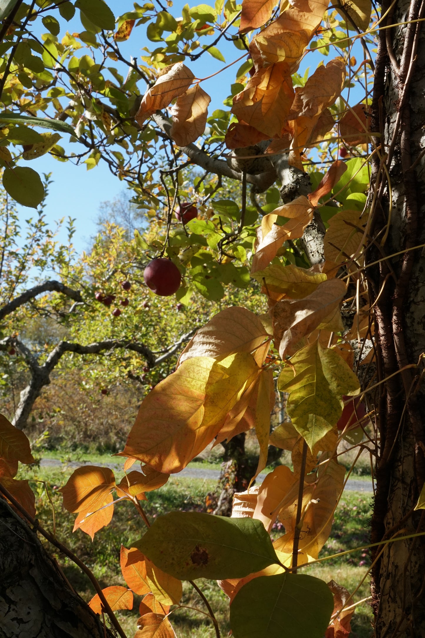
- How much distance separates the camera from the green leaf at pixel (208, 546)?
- 484mm
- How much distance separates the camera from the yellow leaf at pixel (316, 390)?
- 494mm
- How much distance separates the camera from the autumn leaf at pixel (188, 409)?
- 550mm
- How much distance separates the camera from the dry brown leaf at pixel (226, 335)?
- 559mm
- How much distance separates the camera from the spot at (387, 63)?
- 741mm
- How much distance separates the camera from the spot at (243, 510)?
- 706mm
